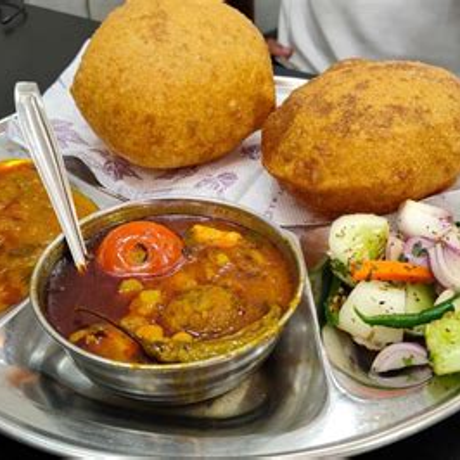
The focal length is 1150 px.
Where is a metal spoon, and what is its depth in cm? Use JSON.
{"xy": [49, 166], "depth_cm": 52.6}
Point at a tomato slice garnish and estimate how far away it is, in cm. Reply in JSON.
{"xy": [140, 249], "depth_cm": 52.1}
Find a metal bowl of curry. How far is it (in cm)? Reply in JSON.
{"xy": [172, 296], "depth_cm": 50.6}
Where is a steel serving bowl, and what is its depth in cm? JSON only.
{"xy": [172, 372], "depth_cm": 46.4}
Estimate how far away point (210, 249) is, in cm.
53.5
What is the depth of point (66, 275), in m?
0.517
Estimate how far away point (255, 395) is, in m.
0.512
